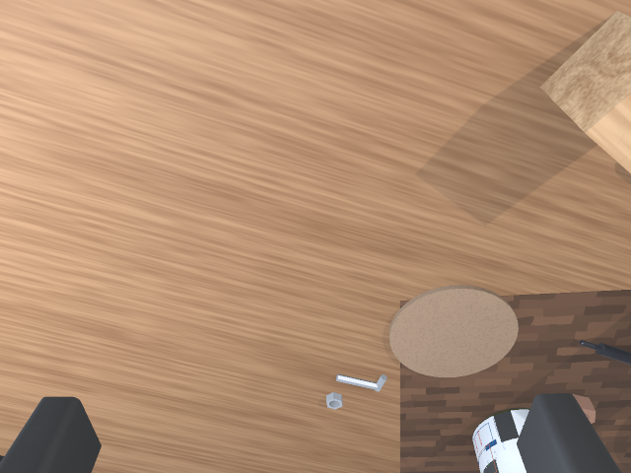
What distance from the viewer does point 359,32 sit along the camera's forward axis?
0.853 feet

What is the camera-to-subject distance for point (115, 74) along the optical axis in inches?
10.91

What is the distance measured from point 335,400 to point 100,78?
30.1cm

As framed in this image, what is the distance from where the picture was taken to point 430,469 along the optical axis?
1.608 ft

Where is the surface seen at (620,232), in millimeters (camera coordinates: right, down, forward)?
(197, -3, 325)

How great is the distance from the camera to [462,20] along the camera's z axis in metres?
0.26

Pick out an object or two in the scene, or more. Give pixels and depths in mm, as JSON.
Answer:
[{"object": "coaster", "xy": [454, 331], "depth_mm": 376}, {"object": "nut", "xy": [334, 400], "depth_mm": 424}, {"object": "hex key", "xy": [363, 381], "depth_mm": 414}, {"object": "plug", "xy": [609, 351], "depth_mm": 376}]

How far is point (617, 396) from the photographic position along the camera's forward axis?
0.42 meters

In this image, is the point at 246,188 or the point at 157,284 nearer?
the point at 246,188

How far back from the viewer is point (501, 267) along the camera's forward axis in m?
0.34

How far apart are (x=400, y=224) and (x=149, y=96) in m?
0.17

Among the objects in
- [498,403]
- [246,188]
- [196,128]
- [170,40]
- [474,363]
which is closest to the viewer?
[170,40]

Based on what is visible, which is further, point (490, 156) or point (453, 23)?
point (490, 156)

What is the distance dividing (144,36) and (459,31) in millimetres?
164

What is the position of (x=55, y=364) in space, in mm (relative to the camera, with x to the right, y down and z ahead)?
(-216, 106, 420)

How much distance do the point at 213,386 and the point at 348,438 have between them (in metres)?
0.14

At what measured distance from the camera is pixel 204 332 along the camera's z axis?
392 millimetres

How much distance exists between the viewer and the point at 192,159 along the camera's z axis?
30.5 centimetres
